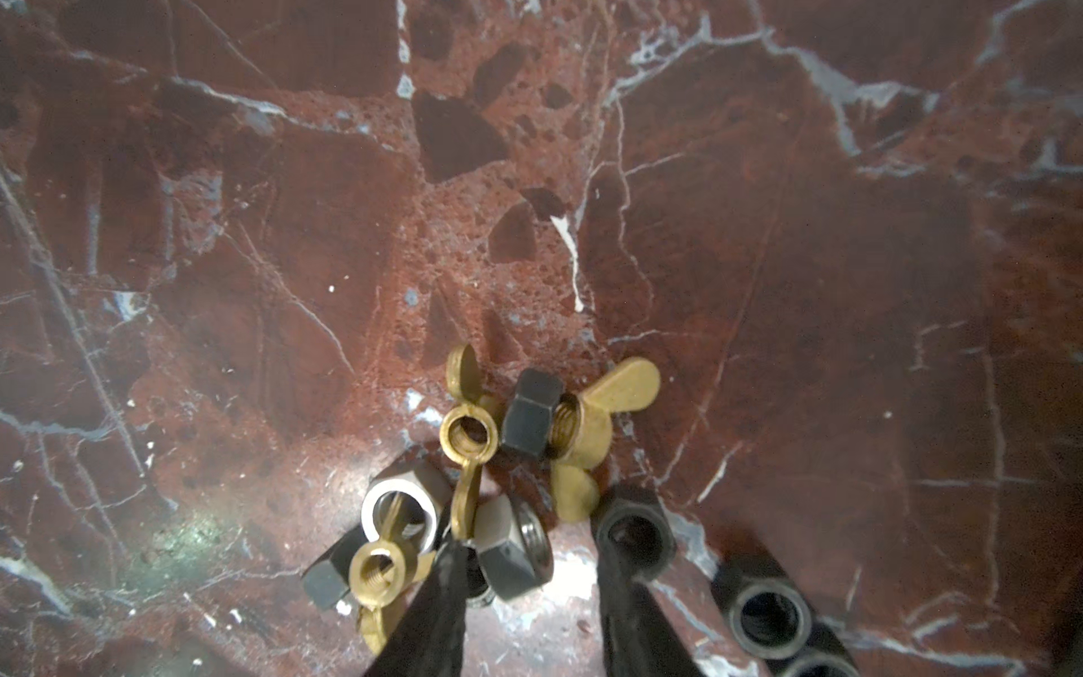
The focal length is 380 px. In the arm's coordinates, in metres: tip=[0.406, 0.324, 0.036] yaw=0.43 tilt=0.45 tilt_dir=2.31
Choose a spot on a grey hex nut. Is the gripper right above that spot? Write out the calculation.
Grey hex nut: at (513, 556)
Where the gripper would land: (534, 552)
Error right in the image ~ -0.005 m
Error up in the image ~ -0.001 m
Image right, in the arm's axes = (cos(yaw), sin(yaw)) = (cos(0.43), sin(0.43)) = (0.909, 0.417)
Image up, in the arm's axes = (-sin(yaw), cos(yaw)) = (-0.417, 0.909)
Move = error right * image right + error up * image up = -0.005 * (0.909, 0.417) + (-0.001) * (-0.417, 0.909) = (-0.004, -0.003) m
New position = tip + move = (0.406, 0.324) + (-0.004, -0.003) = (0.402, 0.321) m
Length of the move = sqrt((-0.004)**2 + (-0.003)**2) = 0.005 m
Lined up (within 0.02 m)? 0.005 < 0.02, so yes
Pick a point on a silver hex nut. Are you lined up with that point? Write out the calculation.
Silver hex nut: at (401, 504)
Where the gripper would land: (534, 552)
Error right in the image ~ -0.041 m
Error up in the image ~ 0.004 m
Image right, in the arm's axes = (cos(yaw), sin(yaw)) = (cos(0.43), sin(0.43)) = (0.909, 0.417)
Image up, in the arm's axes = (-sin(yaw), cos(yaw)) = (-0.417, 0.909)
Move = error right * image right + error up * image up = -0.041 * (0.909, 0.417) + 0.004 * (-0.417, 0.909) = (-0.039, -0.013) m
New position = tip + move = (0.406, 0.324) + (-0.039, -0.013) = (0.367, 0.311) m
Length of the move = sqrt((-0.039)**2 + (-0.013)**2) = 0.041 m
Lined up (within 0.02 m)? 0.041 >= 0.02, so no
